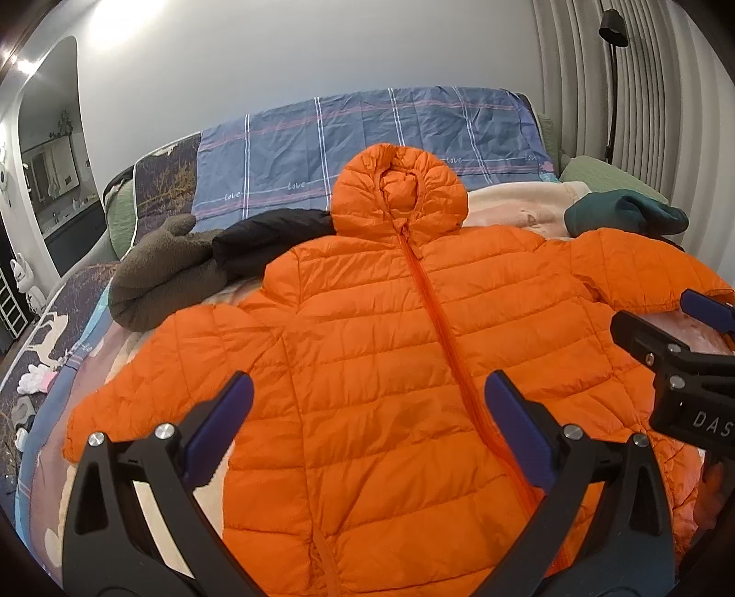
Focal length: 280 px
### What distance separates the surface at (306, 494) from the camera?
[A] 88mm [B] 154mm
B

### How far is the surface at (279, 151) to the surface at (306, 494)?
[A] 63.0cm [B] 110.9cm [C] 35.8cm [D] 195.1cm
B

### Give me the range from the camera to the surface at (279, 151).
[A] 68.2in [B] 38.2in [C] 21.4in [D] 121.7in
B

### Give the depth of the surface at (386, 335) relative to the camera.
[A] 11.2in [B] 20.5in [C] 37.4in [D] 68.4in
A

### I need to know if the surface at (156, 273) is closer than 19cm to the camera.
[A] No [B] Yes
A

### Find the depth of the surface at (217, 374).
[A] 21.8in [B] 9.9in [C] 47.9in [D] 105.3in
B

